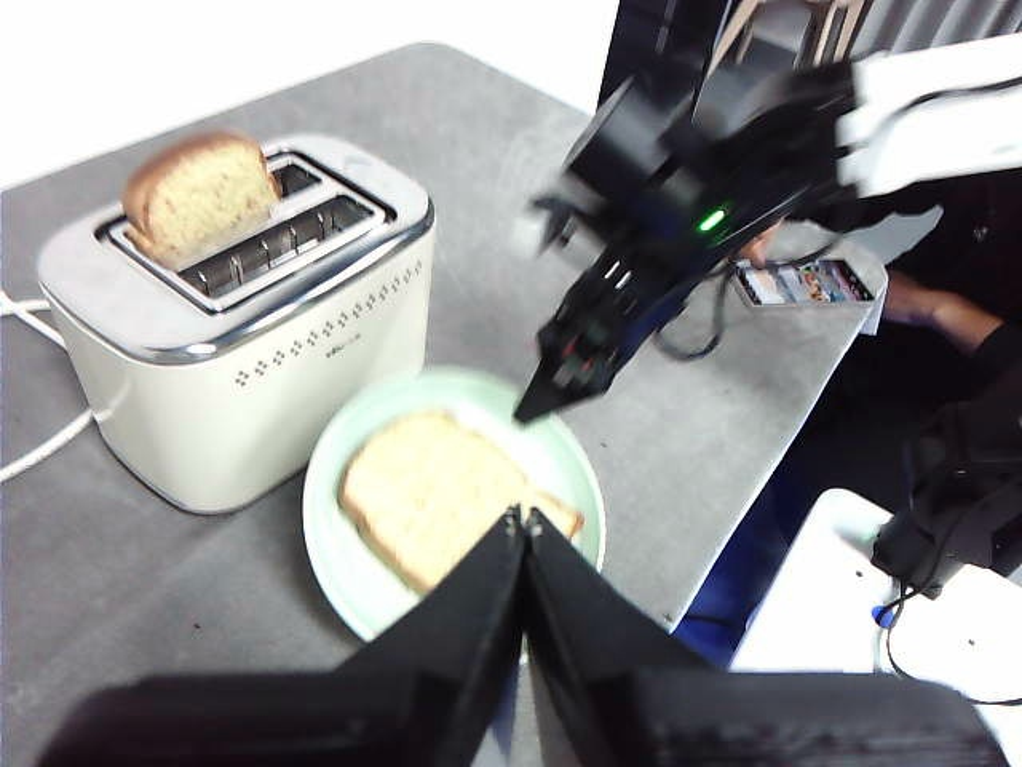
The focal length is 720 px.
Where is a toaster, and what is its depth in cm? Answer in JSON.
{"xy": [214, 366], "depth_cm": 42.1}
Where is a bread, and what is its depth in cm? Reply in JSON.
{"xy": [427, 486], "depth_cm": 51.8}
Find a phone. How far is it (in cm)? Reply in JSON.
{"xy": [821, 283], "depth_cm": 85.7}
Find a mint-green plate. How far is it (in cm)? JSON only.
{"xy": [363, 590], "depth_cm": 49.2}
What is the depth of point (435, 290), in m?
0.751
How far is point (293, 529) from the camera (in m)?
0.539
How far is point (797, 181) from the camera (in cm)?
40.6
